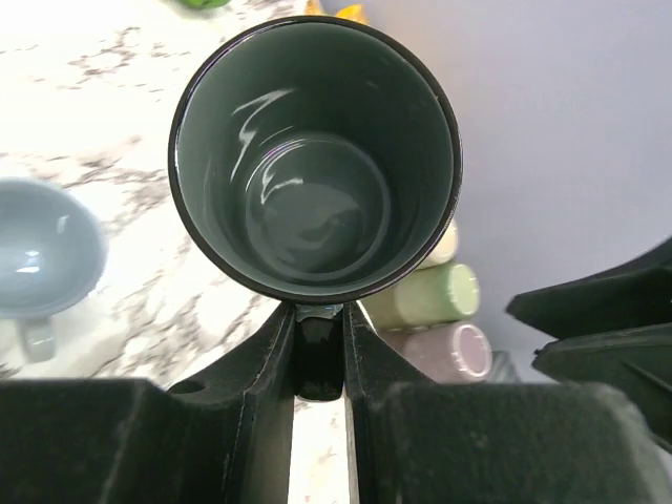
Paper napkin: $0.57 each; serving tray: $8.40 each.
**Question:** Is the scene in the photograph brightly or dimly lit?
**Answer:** The scene is brightly lit.

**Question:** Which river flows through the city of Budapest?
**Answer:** The Danube flows through Budapest.

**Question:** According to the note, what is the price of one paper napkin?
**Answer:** $0.57

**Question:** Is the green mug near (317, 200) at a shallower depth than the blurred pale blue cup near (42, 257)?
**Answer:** yes

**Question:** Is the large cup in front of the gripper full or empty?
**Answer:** The large cup appears to be empty.

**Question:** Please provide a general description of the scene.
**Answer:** A black gripper is positioned at a dark green cup with a black rim, above a white surface with a brownish marble pattern. A pale grey-blue cup stands to the left, and several pastel-coloured cups, including a green one and a mauve one, are visible to the right. A plain grey surface lies beyond the marbled one.

